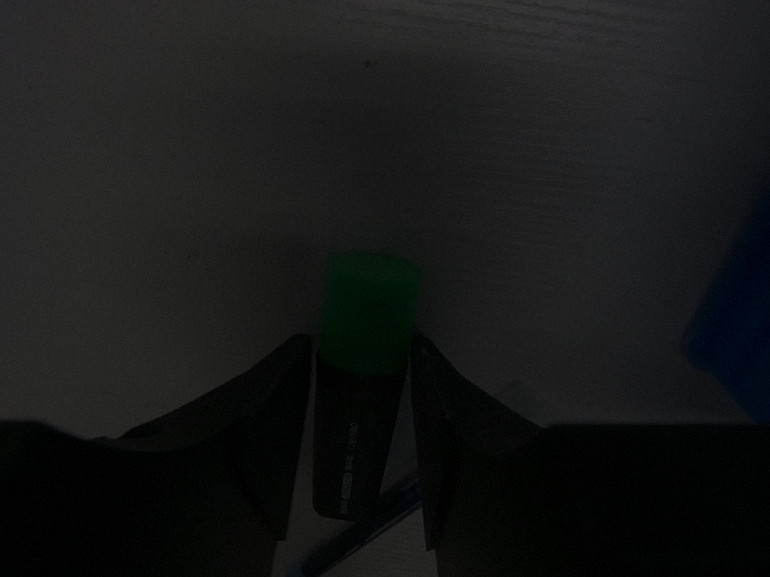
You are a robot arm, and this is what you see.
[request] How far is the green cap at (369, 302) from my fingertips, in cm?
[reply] 2.8
